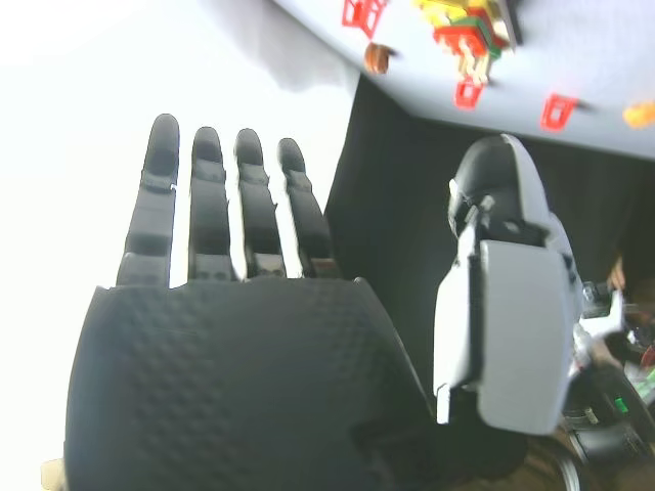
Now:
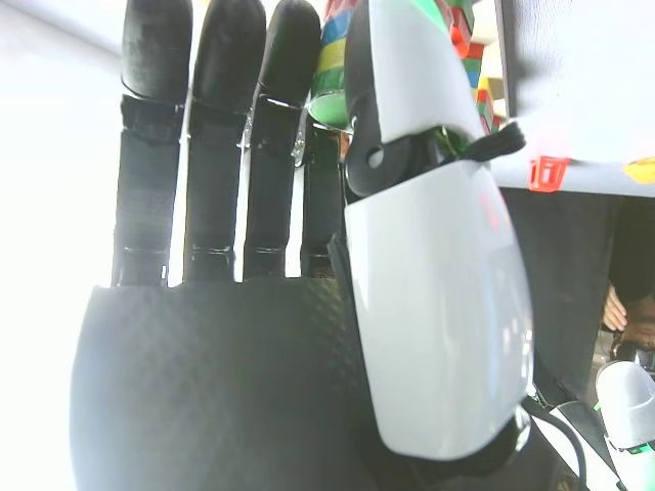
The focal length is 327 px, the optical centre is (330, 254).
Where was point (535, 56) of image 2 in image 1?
out of view
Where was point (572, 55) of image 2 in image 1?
out of view
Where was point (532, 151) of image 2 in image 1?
[543, 93]
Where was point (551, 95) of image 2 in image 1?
[544, 25]
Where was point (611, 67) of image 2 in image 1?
out of view
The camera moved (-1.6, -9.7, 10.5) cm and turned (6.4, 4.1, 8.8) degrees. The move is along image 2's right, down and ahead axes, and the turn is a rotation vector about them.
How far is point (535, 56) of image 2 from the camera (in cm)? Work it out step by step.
In image 1: out of view, so can't triangulate
Estimated depth ≈ 19.3 cm
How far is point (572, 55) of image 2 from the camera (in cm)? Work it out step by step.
In image 1: out of view, so can't triangulate
Estimated depth ≈ 18.6 cm
